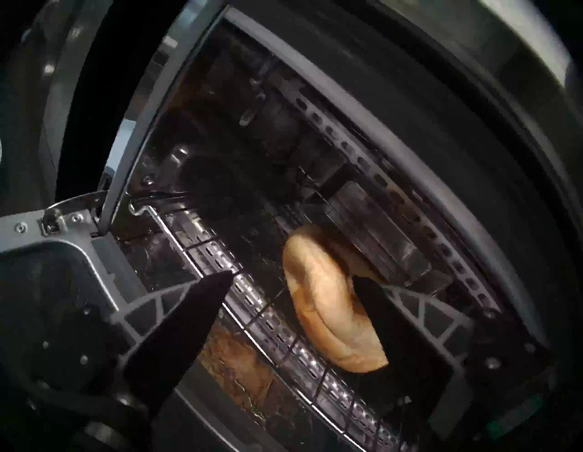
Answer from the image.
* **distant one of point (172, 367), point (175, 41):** Point (175, 41)
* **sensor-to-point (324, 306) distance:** 11.0 cm
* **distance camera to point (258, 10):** 7.3 cm
